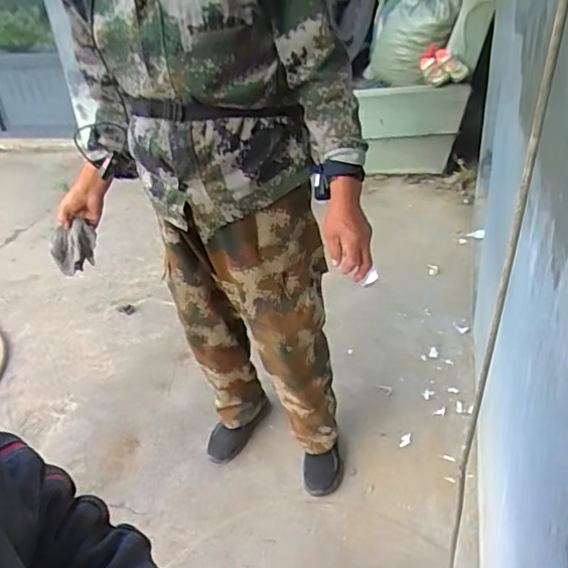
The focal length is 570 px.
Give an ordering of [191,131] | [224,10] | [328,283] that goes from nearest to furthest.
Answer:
[224,10] → [191,131] → [328,283]

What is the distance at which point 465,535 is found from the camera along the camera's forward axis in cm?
146.3

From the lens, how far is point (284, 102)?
45.52 inches

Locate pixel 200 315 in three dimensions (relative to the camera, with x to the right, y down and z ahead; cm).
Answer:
(-21.1, 8.1, 145.6)

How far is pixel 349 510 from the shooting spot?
1566mm

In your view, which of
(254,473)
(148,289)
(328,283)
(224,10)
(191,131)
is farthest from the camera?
(148,289)

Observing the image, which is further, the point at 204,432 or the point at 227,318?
the point at 204,432

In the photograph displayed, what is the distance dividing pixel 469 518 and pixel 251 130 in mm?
1114

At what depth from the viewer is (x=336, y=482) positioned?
5.262 ft

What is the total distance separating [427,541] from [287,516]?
36.4 centimetres

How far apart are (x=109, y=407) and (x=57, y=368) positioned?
366 millimetres

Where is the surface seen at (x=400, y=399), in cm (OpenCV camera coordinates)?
(38.0, 37.6, 186.7)

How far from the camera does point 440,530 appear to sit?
151.1cm

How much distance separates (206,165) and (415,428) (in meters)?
1.089

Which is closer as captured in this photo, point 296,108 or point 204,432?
point 296,108

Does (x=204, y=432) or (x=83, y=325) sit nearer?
(x=204, y=432)

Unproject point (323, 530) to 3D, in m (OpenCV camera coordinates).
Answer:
(0.106, 0.656, 1.525)

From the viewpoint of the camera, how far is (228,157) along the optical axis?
3.681ft

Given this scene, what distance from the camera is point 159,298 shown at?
2.493 m

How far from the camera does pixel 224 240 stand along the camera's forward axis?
123.9 cm

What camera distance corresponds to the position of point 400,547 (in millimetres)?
1468

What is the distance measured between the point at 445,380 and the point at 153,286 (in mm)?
1326

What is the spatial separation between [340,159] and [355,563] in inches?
39.92
